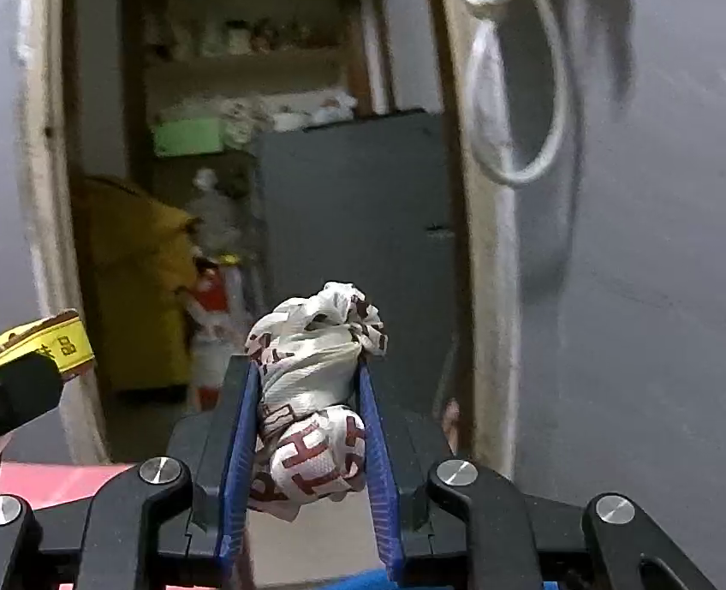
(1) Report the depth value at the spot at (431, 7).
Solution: 0.86 m
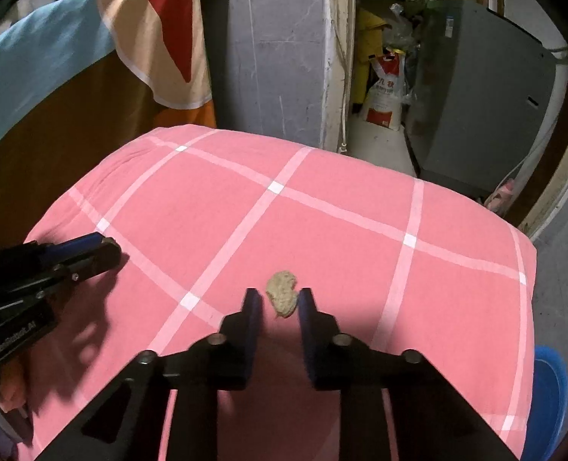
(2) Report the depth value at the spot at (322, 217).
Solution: 0.16 m
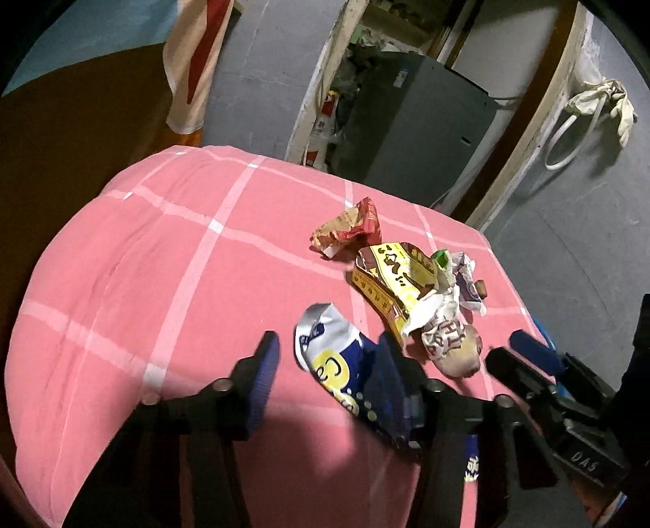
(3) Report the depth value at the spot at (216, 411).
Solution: 0.06 m
